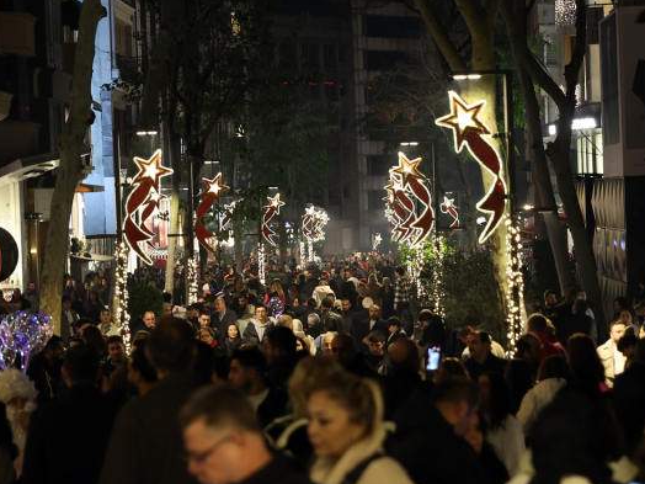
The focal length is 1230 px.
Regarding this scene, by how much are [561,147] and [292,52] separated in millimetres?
11485

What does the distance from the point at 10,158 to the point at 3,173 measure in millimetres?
1206

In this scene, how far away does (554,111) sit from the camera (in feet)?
169

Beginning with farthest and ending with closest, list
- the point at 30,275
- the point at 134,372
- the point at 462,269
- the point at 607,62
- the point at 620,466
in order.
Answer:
the point at 30,275
the point at 607,62
the point at 462,269
the point at 134,372
the point at 620,466

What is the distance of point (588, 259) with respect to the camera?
2376cm

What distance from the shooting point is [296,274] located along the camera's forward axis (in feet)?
126

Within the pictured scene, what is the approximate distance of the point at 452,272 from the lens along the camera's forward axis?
24.0m

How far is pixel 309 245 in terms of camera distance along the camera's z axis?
7181cm

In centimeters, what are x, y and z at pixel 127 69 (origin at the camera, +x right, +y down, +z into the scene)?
(-725, -640, 4562)

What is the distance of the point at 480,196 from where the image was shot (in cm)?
6914

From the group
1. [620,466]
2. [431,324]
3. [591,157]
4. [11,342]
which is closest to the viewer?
[620,466]

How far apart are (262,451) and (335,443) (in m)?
0.75

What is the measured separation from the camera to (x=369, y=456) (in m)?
4.46

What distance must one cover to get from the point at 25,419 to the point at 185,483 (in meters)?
3.74

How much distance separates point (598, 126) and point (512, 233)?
22208 mm

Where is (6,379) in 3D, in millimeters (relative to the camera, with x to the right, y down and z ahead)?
(-2221, 970, 8649)

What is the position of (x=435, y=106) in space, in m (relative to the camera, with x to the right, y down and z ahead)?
(4.08, -4.91, 44.66)

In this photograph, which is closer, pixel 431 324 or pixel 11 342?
pixel 11 342

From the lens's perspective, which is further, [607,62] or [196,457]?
[607,62]

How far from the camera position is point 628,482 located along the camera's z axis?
4987 mm

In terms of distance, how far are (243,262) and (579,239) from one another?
39.0 metres

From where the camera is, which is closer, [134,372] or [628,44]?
[134,372]

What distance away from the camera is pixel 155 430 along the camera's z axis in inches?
214
